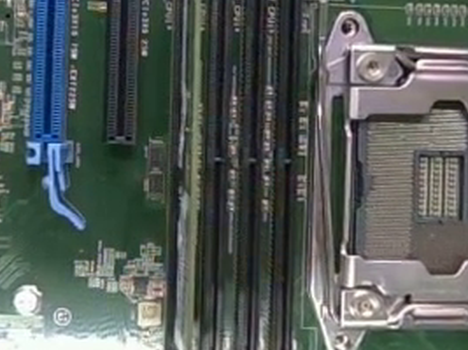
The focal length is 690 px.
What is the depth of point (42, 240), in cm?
20.1
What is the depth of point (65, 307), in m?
0.20
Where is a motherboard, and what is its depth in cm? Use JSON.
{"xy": [125, 35], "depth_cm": 20.2}
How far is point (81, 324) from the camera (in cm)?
20.1
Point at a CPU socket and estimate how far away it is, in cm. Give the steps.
Pixel: (440, 202)
Edges: (445, 49), (445, 328)
Span in pixels = 328 - 49 = 279 px
True span ~ 8.2 cm
Depth = focal length * true span / span in pixels = 690 * 8.2 / 279 = 20.3 cm
